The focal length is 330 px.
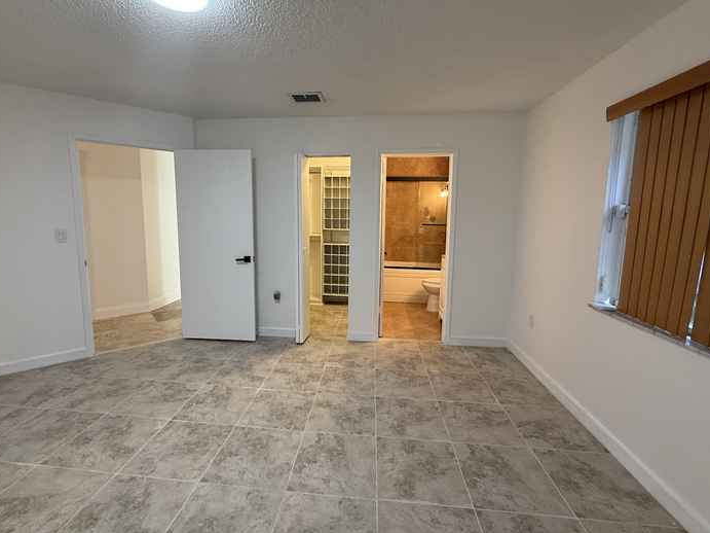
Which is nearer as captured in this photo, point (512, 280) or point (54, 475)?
point (54, 475)

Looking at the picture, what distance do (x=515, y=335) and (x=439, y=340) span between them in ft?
2.50

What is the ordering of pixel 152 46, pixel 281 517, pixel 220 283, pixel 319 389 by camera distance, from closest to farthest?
pixel 281 517, pixel 152 46, pixel 319 389, pixel 220 283

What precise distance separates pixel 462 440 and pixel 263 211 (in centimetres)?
277

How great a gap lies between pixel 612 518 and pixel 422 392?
122cm

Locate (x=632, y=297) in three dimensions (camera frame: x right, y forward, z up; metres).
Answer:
(1.56, 1.94, -0.17)

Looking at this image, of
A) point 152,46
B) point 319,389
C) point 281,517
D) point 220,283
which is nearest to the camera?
point 281,517

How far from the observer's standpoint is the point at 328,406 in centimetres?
239

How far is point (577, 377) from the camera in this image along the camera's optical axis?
2376 mm

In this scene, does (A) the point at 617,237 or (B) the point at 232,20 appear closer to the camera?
(B) the point at 232,20

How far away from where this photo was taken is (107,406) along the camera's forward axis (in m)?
2.29

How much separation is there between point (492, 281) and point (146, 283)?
14.5 ft

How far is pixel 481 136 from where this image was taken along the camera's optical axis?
3224 mm

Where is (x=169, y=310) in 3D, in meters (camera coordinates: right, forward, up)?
(-2.66, 4.59, -0.61)

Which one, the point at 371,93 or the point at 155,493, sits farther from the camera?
the point at 371,93

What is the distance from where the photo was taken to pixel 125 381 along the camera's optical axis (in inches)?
104

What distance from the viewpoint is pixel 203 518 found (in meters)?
1.51

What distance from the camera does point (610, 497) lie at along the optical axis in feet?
5.62

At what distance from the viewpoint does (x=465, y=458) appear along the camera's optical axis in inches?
76.4

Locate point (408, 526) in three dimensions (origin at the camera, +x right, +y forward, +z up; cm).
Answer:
(23, 152, -114)

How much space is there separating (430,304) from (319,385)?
2.66 meters

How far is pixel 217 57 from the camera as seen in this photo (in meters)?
2.00

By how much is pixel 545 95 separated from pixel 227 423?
3.45 m
